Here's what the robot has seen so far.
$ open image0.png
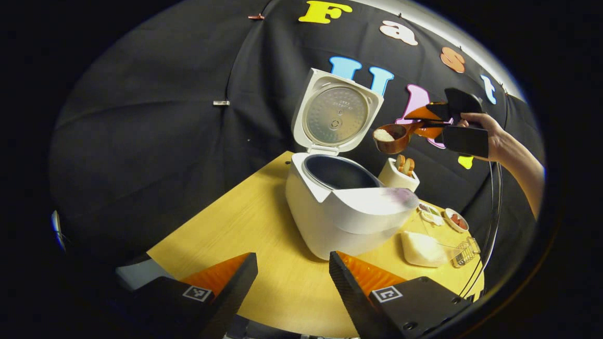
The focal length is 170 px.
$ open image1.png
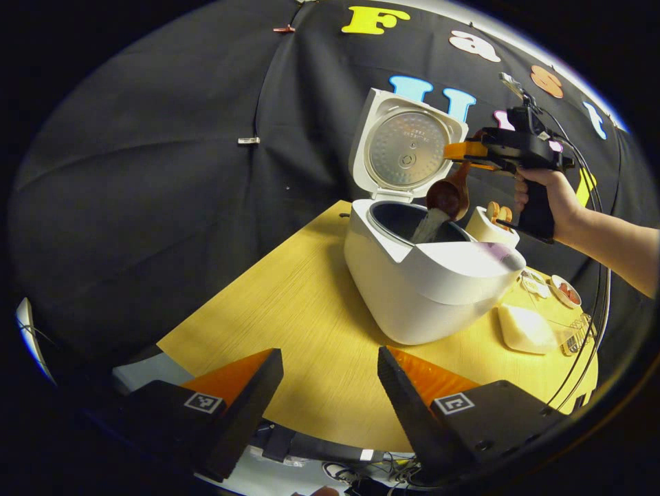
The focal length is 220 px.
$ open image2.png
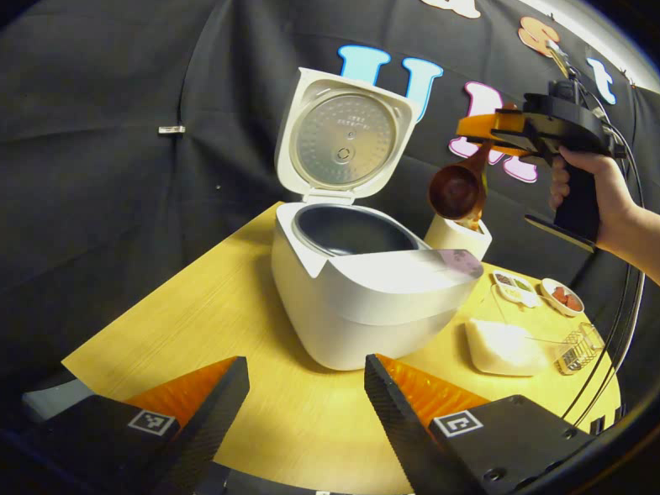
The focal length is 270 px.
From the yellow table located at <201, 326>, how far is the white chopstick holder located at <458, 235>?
approx. 52.9 cm
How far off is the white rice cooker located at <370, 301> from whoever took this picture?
approx. 23.9 cm
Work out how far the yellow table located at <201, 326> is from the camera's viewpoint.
approx. 34.6 cm
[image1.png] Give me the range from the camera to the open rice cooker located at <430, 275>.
approx. 21.4 cm
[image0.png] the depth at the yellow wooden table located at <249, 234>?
approx. 33.2 cm
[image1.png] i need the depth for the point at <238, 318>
approx. 30.5 cm
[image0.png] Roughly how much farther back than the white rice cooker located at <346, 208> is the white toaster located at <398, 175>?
approx. 29.0 cm
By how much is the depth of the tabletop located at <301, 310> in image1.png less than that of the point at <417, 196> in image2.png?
46.4 cm
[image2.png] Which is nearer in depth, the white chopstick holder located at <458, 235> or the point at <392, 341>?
the point at <392, 341>
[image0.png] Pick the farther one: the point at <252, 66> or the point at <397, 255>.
the point at <252, 66>
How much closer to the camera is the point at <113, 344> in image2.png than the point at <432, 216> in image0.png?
31.8 cm
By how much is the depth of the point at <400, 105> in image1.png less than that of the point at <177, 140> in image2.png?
42.1 cm
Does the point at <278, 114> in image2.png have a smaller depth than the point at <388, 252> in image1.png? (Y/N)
N
